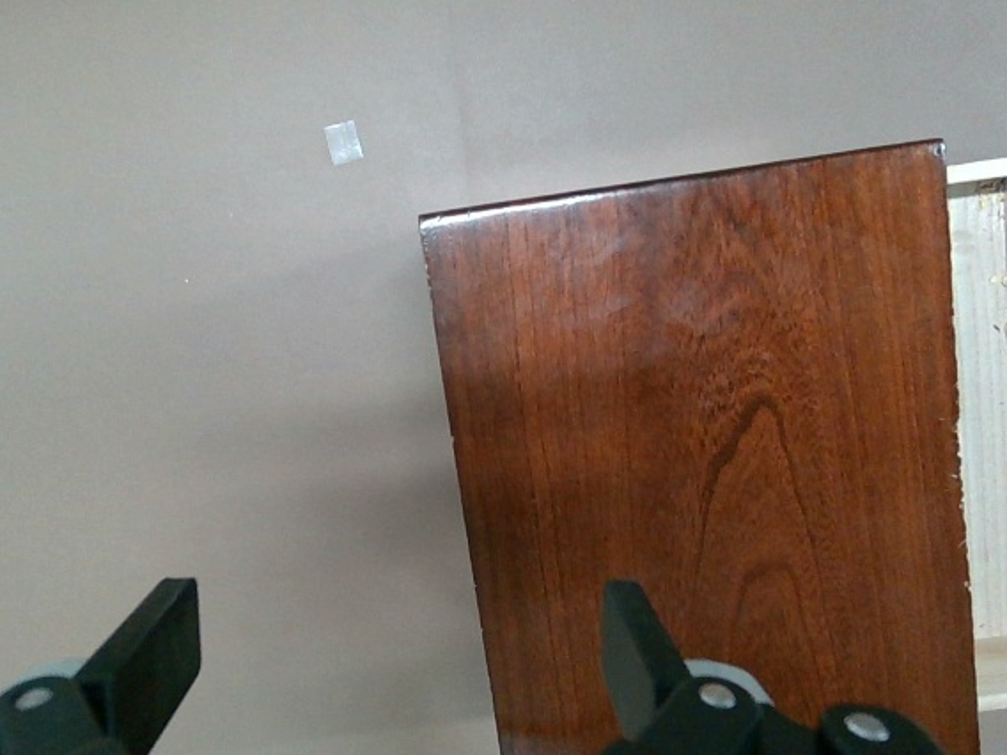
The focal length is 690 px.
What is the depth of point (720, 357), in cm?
33.9
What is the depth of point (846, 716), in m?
0.098
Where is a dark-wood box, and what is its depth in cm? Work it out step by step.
Pixel: (706, 454)
Edges: (458, 478), (958, 447)
Apparent span = sqrt((958 - 458)^2 + (478 - 447)^2) = 501 px
Actual span: about 25.4 cm
Depth = focal length * actual span / apparent span = 690 * 25.4 / 501 = 35.0 cm
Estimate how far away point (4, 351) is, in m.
0.555
